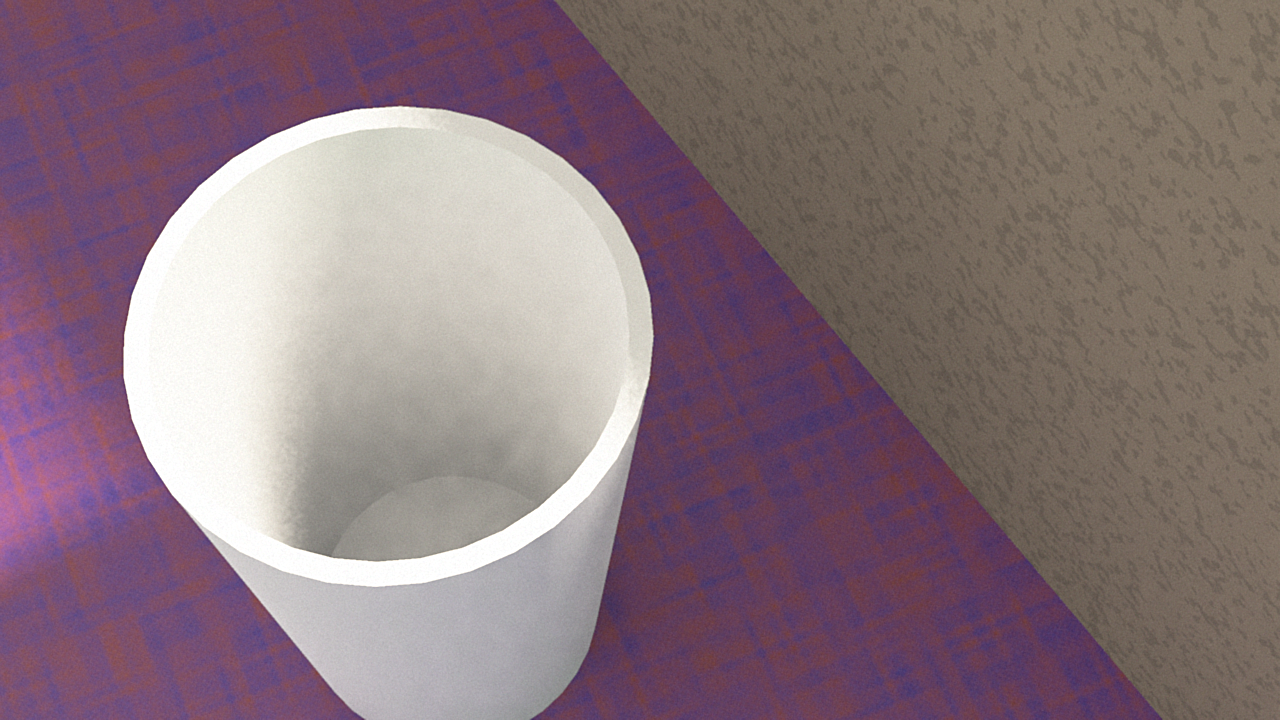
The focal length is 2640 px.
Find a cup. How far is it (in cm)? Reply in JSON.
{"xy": [402, 400], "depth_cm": 40.3}
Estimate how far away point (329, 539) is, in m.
0.418
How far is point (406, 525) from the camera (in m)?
0.423
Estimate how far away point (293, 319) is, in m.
0.372
